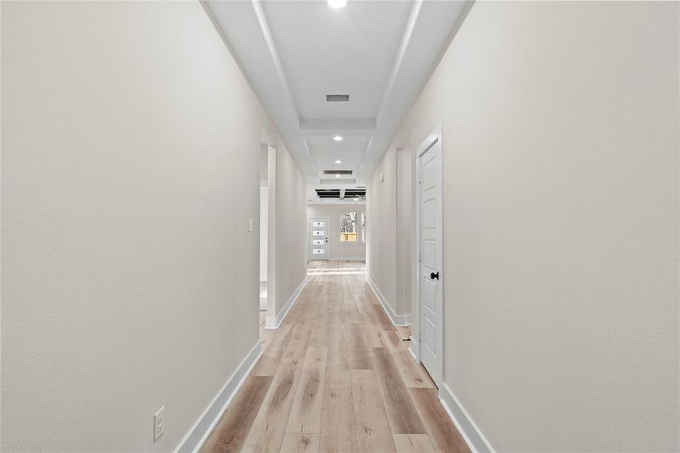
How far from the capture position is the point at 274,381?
2.70 metres

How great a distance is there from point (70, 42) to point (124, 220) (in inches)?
22.7

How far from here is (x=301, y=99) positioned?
3.63 metres

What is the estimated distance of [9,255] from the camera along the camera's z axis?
80 centimetres

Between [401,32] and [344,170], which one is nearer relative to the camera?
[401,32]

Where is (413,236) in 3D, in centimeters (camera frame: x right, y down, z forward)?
(76, 11, 339)

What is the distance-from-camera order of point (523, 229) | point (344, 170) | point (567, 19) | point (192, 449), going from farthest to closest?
point (344, 170)
point (192, 449)
point (523, 229)
point (567, 19)

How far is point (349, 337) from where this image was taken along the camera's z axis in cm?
389

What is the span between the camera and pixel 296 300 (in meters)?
5.97

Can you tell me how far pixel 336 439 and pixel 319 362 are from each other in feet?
3.88

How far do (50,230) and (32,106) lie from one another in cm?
33

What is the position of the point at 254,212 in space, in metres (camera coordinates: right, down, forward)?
(-0.81, -0.13, 3.13)

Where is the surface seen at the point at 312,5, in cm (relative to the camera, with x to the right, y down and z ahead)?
(-17, -141, 210)

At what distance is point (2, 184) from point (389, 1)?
2.13 meters

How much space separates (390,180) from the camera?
193 inches

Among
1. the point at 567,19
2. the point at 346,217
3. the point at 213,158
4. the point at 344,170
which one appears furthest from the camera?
the point at 346,217

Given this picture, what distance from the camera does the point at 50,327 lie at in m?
0.92

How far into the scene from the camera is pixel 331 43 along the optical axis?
2521 millimetres

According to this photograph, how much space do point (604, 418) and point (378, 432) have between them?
4.43 feet

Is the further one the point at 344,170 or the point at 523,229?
the point at 344,170

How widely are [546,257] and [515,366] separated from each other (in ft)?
1.77

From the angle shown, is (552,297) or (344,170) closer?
(552,297)

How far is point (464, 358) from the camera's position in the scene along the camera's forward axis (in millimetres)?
2010
